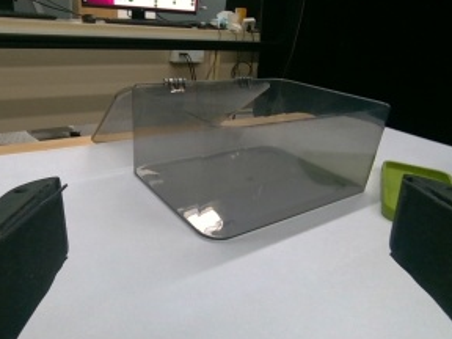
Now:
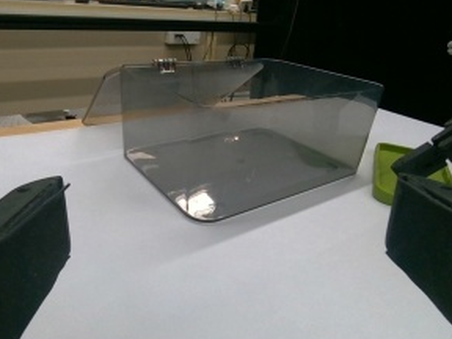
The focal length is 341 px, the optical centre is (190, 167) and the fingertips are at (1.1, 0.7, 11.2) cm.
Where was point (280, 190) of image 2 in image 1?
[290, 208]
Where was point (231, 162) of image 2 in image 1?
[240, 179]
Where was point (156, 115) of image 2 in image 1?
[168, 133]
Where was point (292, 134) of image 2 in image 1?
[300, 152]
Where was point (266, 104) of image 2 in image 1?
[276, 123]
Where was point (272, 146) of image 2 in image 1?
[281, 164]
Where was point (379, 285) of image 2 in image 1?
[392, 304]
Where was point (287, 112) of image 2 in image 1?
[296, 130]
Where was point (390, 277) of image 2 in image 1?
[402, 296]
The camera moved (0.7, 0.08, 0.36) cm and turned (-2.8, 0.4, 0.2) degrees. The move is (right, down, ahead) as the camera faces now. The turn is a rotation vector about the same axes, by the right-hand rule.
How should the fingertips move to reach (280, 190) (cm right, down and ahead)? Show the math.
Same point in image 1: (290, 208)
Lens distortion: small
Without the rotation = (290, 208) rotated by (2.8, -0.4, -0.2) degrees = (287, 191)
Shift in x = 287 - 280 = 7 px, too small to triangulate
Depth ≈ 30.7 cm
Right of the camera = (x - centre x) * depth / focal length = (280 - 190) * 30.7 / 341 = 8.1 cm
Down from the camera = (y - centre y) * depth / focal length = (190 - 167) * 30.7 / 341 = 2.1 cm
From the fingertips = (right, down, depth) - fingertips = (8.1, 2.1, 30.7) - (1.1, 0.7, 11.2) = (7.0, 1.4, 19.5) cm
Is that point where the fingertips would close? no
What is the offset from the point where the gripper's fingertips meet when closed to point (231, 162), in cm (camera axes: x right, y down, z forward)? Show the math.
Same point in image 1: (240, 179)
Lens distortion: small
Without the rotation = (240, 179) rotated by (2.8, -0.4, -0.2) degrees = (238, 162)
Shift in x = 238 - 231 = 7 px, too small to triangulate
Depth ≈ 25.7 cm
Right of the camera = (x - centre x) * depth / focal length = (231 - 190) * 25.7 / 341 = 3.1 cm
Down from the camera = (y - centre y) * depth / focal length = (162 - 167) * 25.7 / 341 = -0.4 cm
From the fingertips = (right, down, depth) - fingertips = (3.1, -0.4, 25.7) - (1.1, 0.7, 11.2) = (2.0, -1.1, 14.5) cm
Is that point where the fingertips would close? no
